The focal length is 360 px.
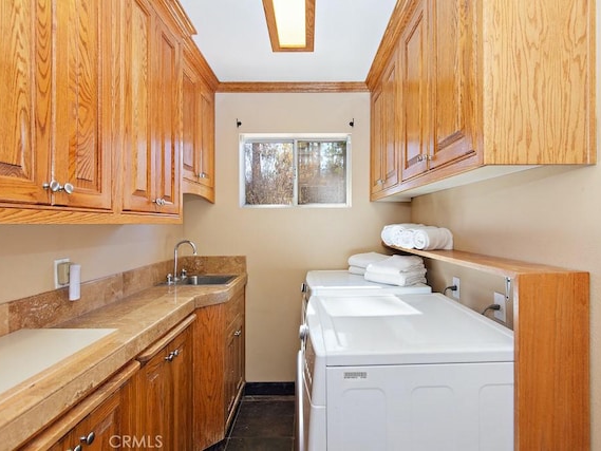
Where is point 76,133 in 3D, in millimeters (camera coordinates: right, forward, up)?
(-740, 1197, 304)

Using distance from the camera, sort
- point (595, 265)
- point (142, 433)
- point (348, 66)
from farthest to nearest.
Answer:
1. point (348, 66)
2. point (142, 433)
3. point (595, 265)

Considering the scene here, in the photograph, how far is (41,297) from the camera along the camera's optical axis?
1.46 metres

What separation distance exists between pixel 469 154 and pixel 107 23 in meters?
1.41

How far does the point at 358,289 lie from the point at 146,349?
119cm

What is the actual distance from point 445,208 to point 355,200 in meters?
0.89

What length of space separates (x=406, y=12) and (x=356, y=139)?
1.24 metres

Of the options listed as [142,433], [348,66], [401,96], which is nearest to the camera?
[142,433]

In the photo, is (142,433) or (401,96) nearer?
(142,433)

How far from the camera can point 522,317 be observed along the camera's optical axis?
1.09 metres

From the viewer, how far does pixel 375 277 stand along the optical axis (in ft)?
7.60

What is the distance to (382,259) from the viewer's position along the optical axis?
263cm

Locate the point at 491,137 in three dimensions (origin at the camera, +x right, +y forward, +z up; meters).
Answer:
(0.57, 1.05, 0.26)

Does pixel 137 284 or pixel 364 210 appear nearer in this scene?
pixel 137 284

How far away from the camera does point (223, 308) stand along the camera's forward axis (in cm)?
224

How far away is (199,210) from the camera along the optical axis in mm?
2968

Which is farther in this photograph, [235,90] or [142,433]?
[235,90]

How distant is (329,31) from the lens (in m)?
2.11

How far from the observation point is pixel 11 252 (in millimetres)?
1334

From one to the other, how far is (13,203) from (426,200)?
233 cm

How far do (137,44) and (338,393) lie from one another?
167 cm

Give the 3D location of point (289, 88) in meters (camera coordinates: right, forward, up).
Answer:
(-0.08, 2.92, 1.13)

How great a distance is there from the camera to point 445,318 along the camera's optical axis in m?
1.53
